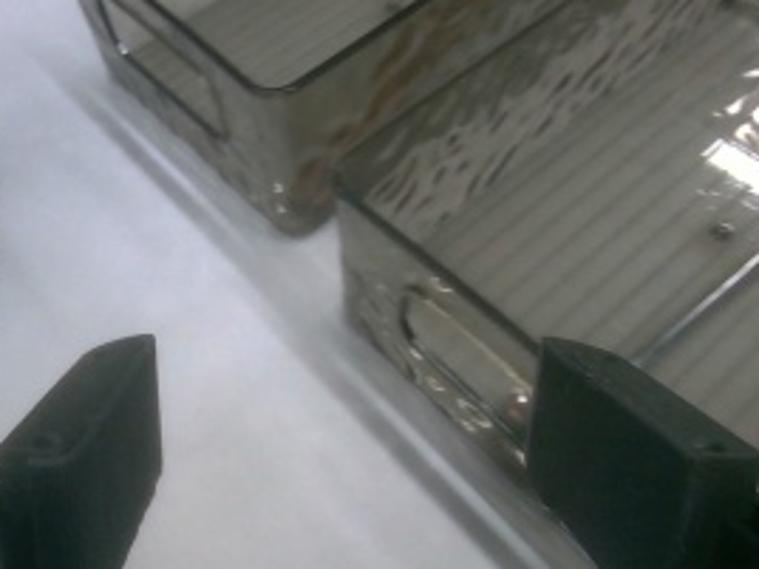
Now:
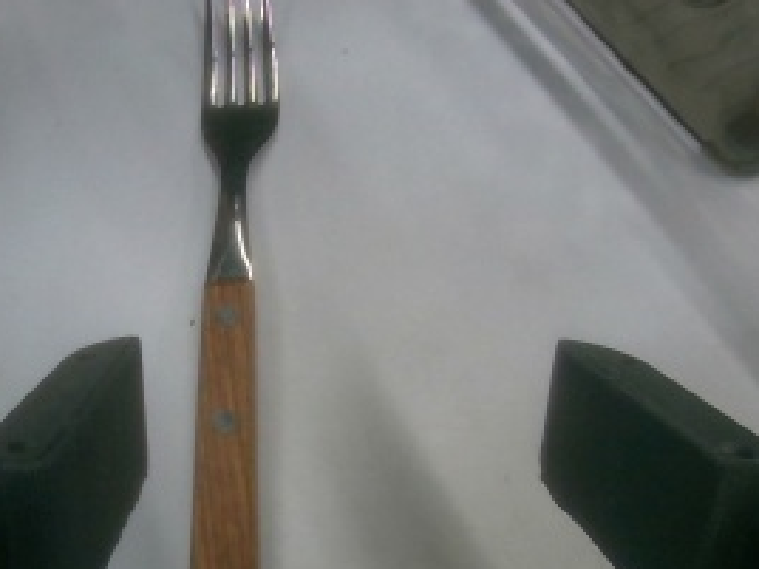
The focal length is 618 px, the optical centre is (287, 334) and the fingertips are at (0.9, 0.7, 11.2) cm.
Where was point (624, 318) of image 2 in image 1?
[225, 346]
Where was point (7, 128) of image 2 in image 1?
out of view
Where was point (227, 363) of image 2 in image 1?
out of view
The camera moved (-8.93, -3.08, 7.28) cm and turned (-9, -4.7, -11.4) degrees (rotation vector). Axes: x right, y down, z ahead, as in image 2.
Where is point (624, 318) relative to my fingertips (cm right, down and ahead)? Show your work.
In image 1: (225, 346)
Lens distortion: small
Corrected for the turn = (225, 346) rotated by (9, 4.7, 11.4) degrees = (284, 242)
Disparity in x = 284 - 624 = -340 px
Pixels from centre = 284 - 287 = -3 px
Depth = (focal length * move right - pixels from centre * move ahead) / disparity = (618 * (-8.93) - (-3) * 7.28) / (-340) = (-5518.74 - (-21.84)) / (-340) = -5496.9 / (-340) = 16.2 cm
Right of the camera = (x - centre x) * depth / focal length = (624 - 287) * 16.2 / 618 = 8.8 cm
Down from the camera = (y - centre y) * depth / focal length = (318 - 334) * 16.2 / 618 = -0.4 cm
Offset = (right, down, depth) - fingertips = (8.8, -0.4, 16.2) - (0.9, 0.7, 11.2) = (7.9, -1.1, 5.0) cm
Would the fingertips close on that exact spot? no
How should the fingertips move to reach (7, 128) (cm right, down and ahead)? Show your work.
In image 1: out of view, so can't triangulate
Estimated depth ≈ 19.7 cm
Right of the camera = (x - centre x) * depth / focal length = (7 - 287) * 19.7 / 618 = -8.9 cm
Down from the camera = (y - centre y) * depth / focal length = (128 - 334) * 19.7 / 618 = -6.6 cm
Offset = (right, down, depth) - fingertips = (-8.9, -6.6, 19.7) - (0.9, 0.7, 11.2) = (-9.8, -7.3, 8.5) cm
Would the fingertips close on that exact spot? no
